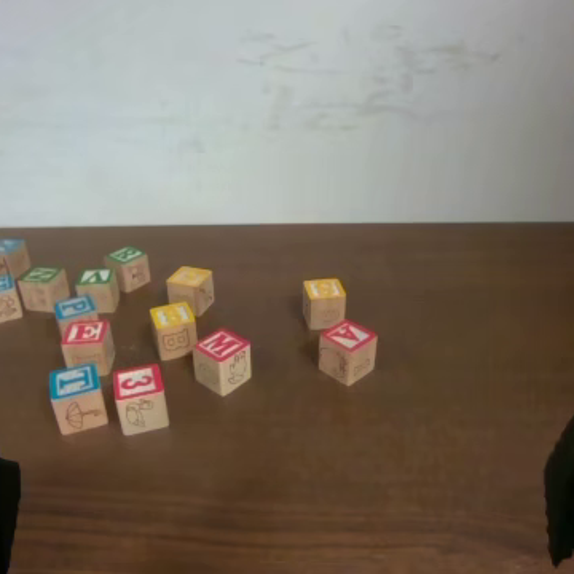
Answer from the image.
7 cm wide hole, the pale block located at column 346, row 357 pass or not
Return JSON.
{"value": true}
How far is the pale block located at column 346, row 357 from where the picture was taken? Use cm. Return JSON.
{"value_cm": 36.0}
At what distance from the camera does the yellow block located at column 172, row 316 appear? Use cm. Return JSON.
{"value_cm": 39.9}
